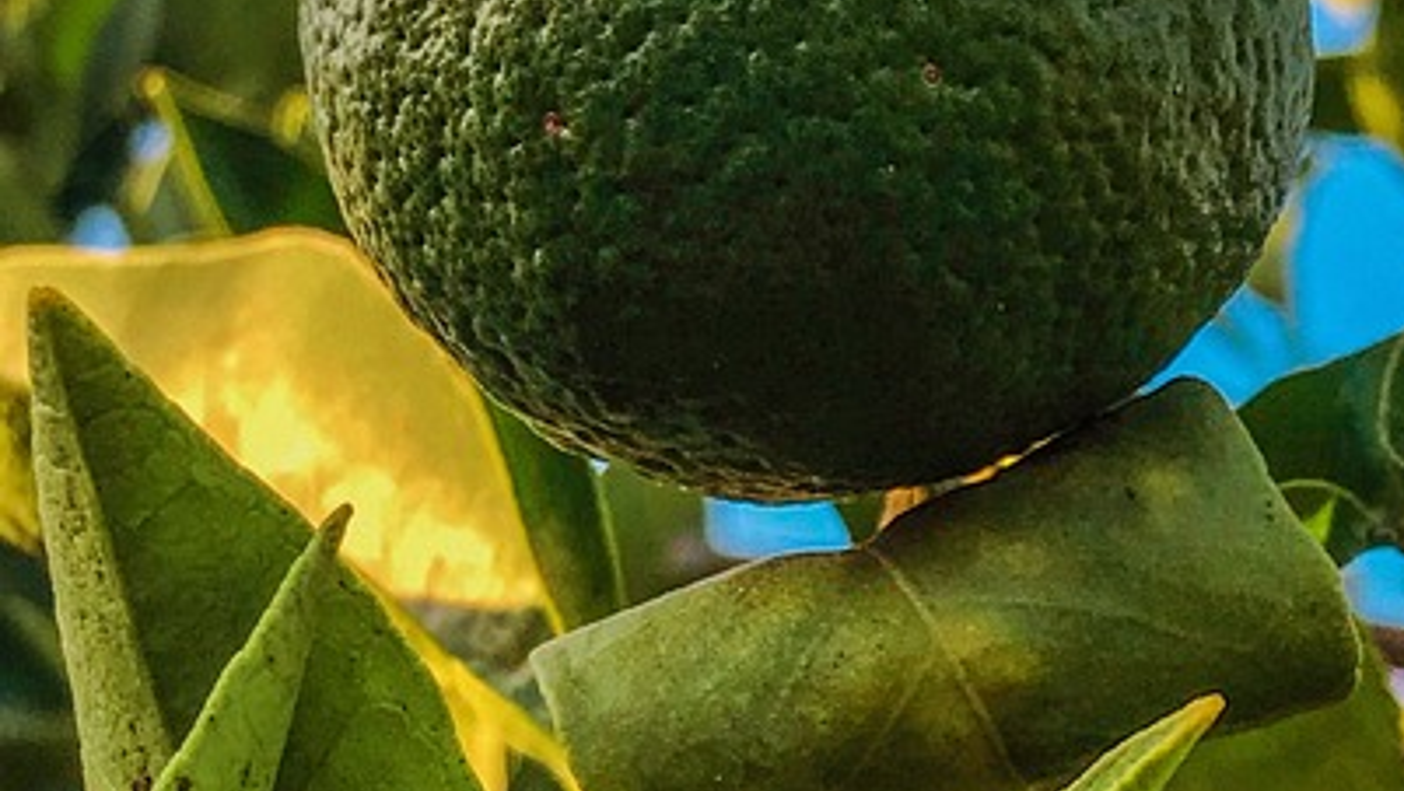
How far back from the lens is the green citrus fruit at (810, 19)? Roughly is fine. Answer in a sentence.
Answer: The picture puts the green citrus fruit at (810, 19) at a depth of 0.22 m.
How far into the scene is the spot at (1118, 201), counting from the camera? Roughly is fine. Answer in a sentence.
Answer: From where the picture was taken, the spot at (1118, 201) is about 0.23 m away.
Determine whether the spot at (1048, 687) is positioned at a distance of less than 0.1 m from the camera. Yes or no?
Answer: no
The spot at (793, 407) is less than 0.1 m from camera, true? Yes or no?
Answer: no
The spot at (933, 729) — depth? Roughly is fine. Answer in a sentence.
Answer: The camera is separated from the spot at (933, 729) by 0.23 m.
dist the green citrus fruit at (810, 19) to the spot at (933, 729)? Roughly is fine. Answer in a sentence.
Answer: distance from the green citrus fruit at (810, 19) to the spot at (933, 729) is roughly 0.04 m
